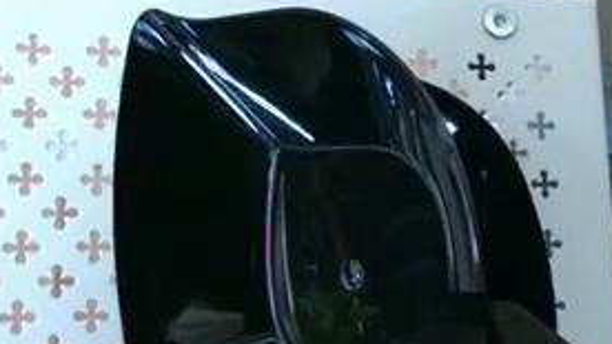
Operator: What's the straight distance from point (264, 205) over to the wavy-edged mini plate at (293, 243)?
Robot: 9 millimeters
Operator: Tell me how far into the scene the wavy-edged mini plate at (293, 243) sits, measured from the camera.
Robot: 137 millimeters
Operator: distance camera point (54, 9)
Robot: 190 millimeters
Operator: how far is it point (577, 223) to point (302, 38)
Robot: 91 millimeters
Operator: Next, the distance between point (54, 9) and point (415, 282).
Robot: 118 millimeters
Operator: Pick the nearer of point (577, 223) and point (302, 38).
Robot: point (302, 38)
